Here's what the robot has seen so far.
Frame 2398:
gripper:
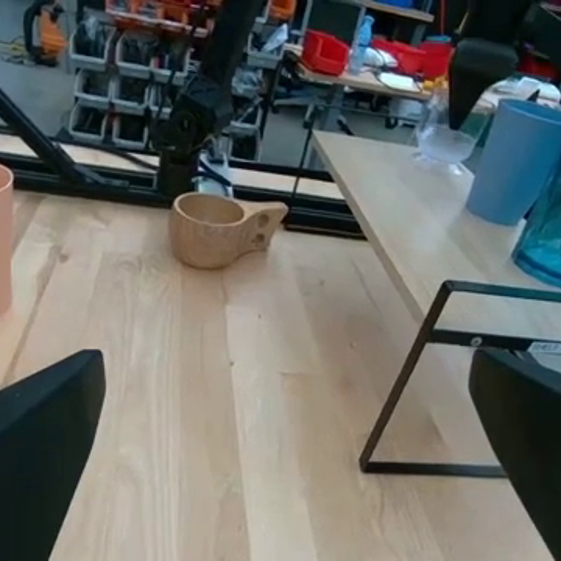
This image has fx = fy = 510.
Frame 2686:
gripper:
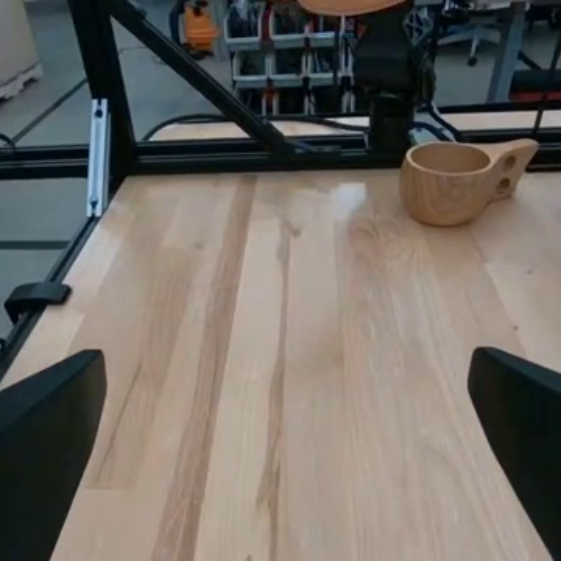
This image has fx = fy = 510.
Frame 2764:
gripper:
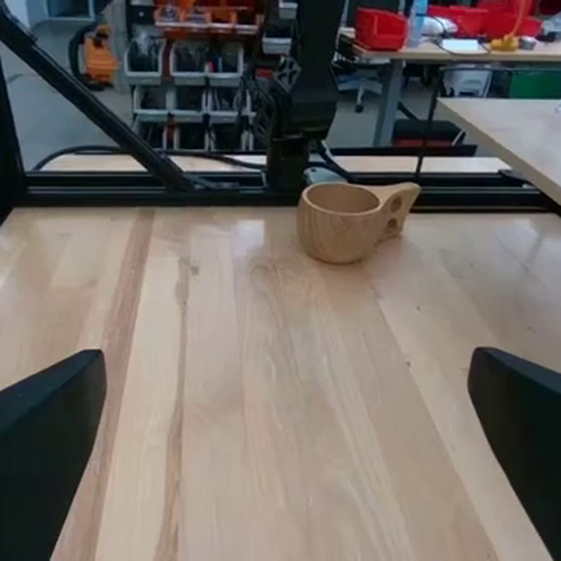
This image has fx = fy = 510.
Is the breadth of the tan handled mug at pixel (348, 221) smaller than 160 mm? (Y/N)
Y
